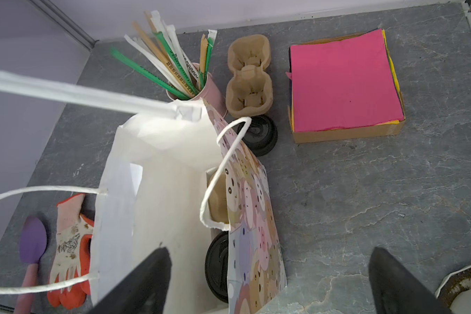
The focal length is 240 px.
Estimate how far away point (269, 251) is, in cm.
31.8
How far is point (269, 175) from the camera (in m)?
0.493
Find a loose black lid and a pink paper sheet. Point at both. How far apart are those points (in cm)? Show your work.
Loose black lid: pixel (257, 133), depth ≈ 50.3 cm
Pink paper sheet: pixel (344, 85), depth ≈ 48.6 cm
Offset in the image plane ≈ 20.2 cm
Depth offset = 50.3 - 48.6 = 1.7 cm
Total distance = √(offset in the image plane² + depth offset²) = √(20.2² + 1.7²) = 20.3 cm
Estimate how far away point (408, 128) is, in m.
0.470
